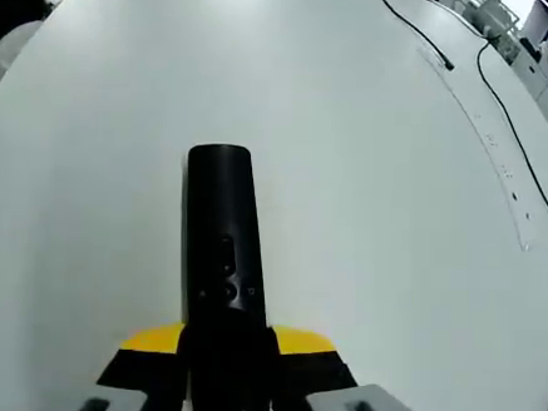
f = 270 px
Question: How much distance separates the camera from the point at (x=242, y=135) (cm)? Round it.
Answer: 17 cm

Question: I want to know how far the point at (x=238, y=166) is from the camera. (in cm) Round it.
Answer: 15 cm

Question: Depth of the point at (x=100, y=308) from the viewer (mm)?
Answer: 112 mm

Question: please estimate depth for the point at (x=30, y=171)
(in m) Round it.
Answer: 0.13 m

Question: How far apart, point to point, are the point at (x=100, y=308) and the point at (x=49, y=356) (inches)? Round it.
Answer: 2 in

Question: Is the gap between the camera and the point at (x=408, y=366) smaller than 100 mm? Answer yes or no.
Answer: no

